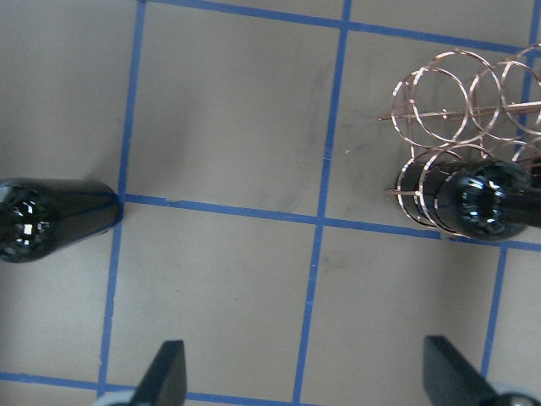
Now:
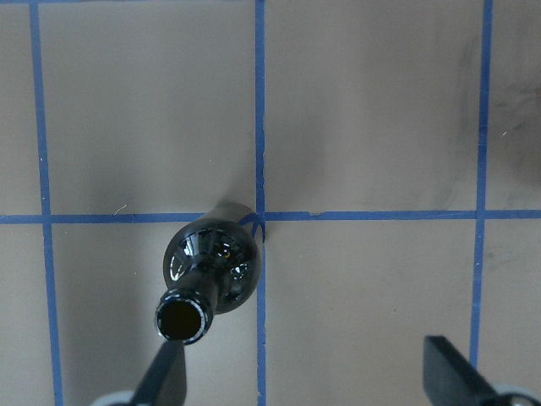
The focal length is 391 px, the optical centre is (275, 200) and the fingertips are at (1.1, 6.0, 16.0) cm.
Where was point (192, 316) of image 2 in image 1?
out of view
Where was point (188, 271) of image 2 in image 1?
out of view
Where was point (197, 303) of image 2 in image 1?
out of view
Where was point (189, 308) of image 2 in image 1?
out of view
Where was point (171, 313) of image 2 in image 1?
out of view
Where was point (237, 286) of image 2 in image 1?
[39, 239]
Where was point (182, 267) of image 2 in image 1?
out of view
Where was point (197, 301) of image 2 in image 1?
out of view
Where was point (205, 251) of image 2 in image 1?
[6, 203]
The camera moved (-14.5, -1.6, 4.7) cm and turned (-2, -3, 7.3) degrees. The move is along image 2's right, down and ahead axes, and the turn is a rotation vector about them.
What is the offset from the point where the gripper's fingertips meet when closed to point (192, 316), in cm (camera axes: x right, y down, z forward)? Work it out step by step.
In image 1: out of view, so can't triangulate
Estimated depth ≈ 19.1 cm
Right of the camera = (x − centre x) × depth / focal length = (192 − 275) × 19.1 / 391 = -4.1 cm
Down from the camera = (y − centre y) × depth / focal length = (316 − 200) × 19.1 / 391 = 5.7 cm
Offset = (right, down, depth) − fingertips = (-4.1, 5.7, 19.1) − (1.1, 6.0, 16.0) = (-5.2, -0.3, 3.1) cm
Would the fingertips close on that exact spot? no
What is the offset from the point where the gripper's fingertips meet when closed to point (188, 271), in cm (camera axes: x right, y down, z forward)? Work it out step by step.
In image 1: out of view, so can't triangulate
Estimated depth ≈ 24.3 cm
Right of the camera = (x − centre x) × depth / focal length = (188 − 275) × 24.3 / 391 = -5.4 cm
Down from the camera = (y − centre y) × depth / focal length = (271 − 200) × 24.3 / 391 = 4.4 cm
Offset = (right, down, depth) − fingertips = (-5.4, 4.4, 24.3) − (1.1, 6.0, 16.0) = (-6.5, -1.6, 8.3) cm
Would the fingertips close on that exact spot? no
